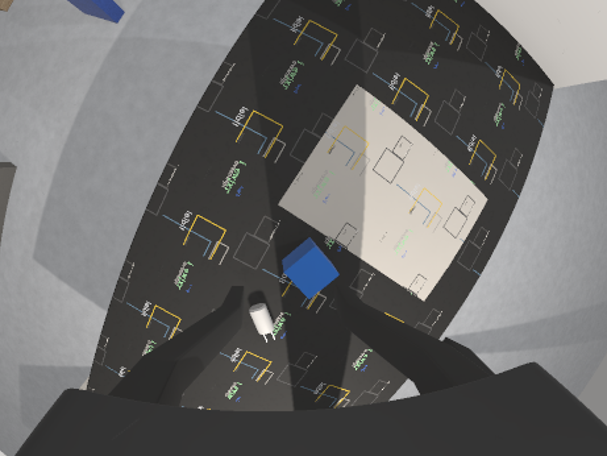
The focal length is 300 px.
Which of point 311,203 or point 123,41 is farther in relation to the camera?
point 123,41

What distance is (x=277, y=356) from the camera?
45.8 cm

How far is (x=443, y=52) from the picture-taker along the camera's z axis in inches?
15.43

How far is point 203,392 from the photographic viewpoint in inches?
18.08

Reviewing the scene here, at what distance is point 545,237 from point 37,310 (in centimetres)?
333.6

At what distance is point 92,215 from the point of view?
119.4cm

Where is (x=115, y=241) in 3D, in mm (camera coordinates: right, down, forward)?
(-917, 70, 1235)

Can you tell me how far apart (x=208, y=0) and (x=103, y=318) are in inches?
68.73

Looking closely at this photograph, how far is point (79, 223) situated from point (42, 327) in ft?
2.747

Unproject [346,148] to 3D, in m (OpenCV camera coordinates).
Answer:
(0.063, -0.112, 0.405)

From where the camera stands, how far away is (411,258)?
45.1cm

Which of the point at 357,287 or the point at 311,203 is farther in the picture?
the point at 357,287

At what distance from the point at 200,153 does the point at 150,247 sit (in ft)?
0.522

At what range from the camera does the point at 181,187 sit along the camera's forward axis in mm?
388

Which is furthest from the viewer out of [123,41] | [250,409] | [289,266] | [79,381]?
[79,381]

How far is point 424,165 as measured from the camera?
1.390 feet

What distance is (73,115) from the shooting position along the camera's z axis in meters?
1.079
